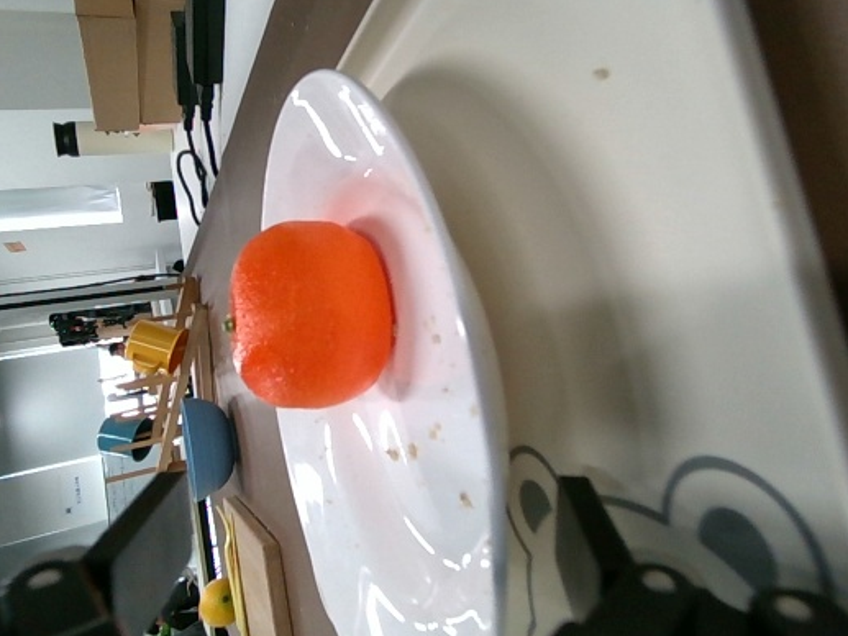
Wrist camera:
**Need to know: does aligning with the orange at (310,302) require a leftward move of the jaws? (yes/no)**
Yes.

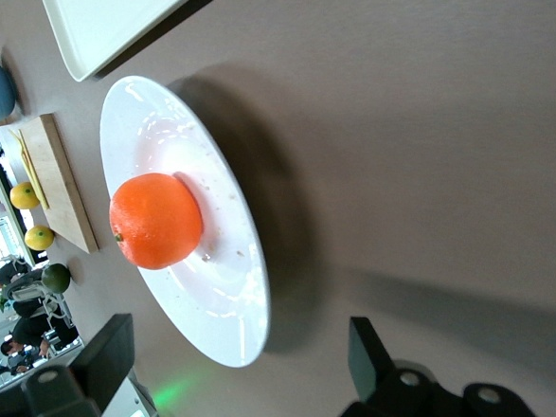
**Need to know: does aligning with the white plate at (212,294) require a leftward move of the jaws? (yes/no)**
Yes.

